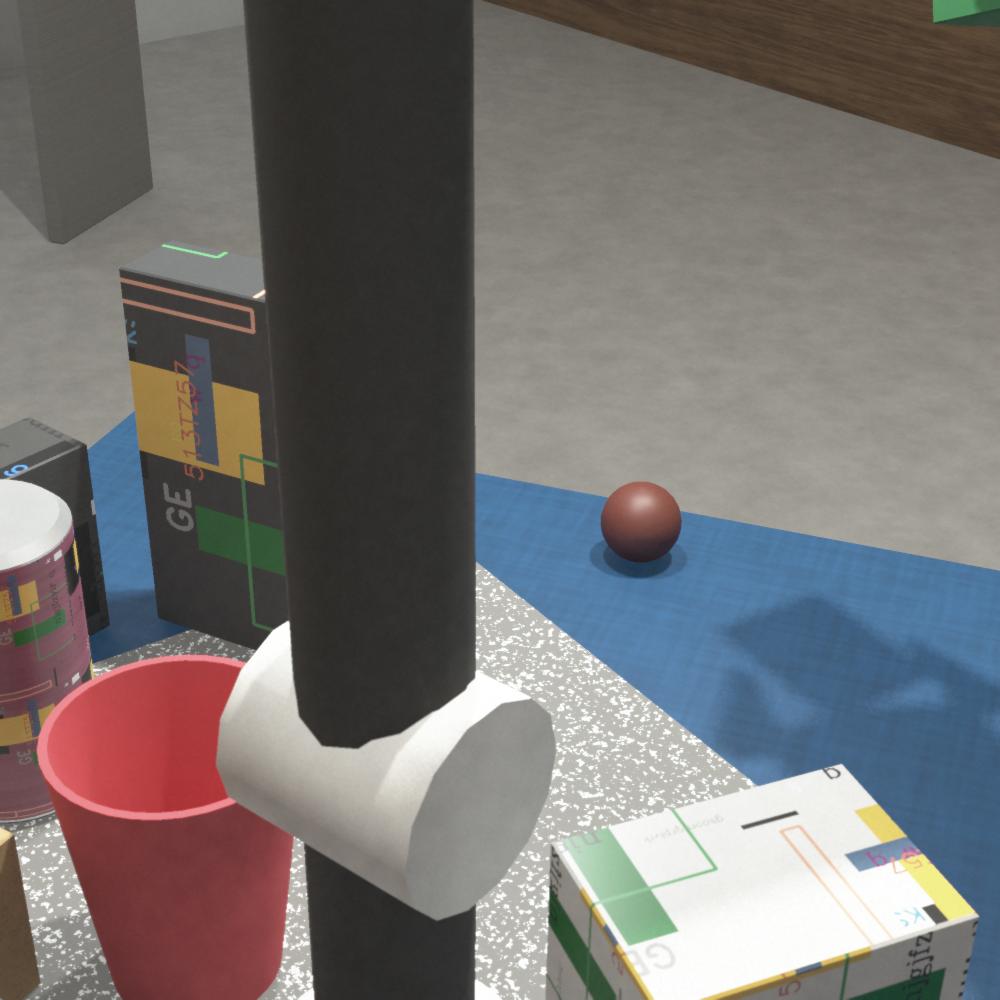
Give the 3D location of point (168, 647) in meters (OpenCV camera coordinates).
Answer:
(-0.150, 0.067, 0.758)

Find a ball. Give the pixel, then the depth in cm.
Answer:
(641,521), 80.3 cm

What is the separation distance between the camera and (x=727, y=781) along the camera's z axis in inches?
26.83

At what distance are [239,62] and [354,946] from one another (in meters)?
3.773

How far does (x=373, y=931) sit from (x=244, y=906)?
0.101 metres

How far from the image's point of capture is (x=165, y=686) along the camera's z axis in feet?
1.903

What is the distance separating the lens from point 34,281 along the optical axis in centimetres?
284.2

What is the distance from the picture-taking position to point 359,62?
0.336 meters

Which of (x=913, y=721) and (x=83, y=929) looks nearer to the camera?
(x=83, y=929)

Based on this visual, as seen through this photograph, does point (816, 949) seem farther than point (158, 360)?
No

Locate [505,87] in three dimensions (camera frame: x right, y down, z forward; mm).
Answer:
(13, -948, 3848)

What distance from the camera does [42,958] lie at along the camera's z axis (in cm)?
59.4

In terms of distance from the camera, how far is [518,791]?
450mm

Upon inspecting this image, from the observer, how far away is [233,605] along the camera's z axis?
74.9 cm

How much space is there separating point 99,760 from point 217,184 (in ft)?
9.233

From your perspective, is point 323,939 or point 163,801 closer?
point 323,939

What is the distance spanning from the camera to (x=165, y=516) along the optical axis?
2.441 ft

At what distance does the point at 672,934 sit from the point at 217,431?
380 mm
